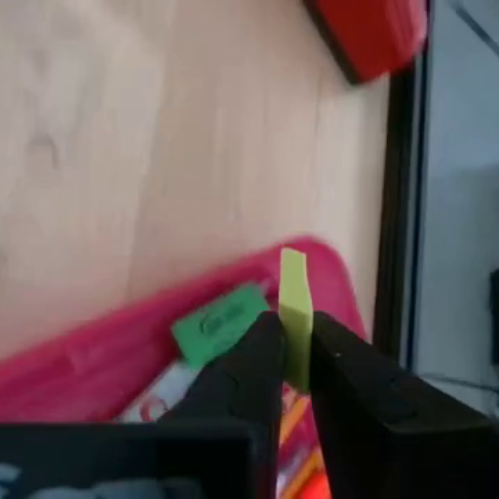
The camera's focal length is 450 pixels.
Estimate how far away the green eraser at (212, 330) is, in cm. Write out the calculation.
Physical size ≈ 4.3 cm
Edges: (180, 349), (265, 301)
Size in the image = √((265 - 180)² + (349 - 301)²) = 98 px
Depth = focal length · physical size / size in the image = 450 · 4.3 / 98 = 19.7 cm
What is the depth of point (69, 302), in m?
0.169
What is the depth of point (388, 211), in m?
0.283
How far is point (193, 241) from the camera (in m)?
0.203
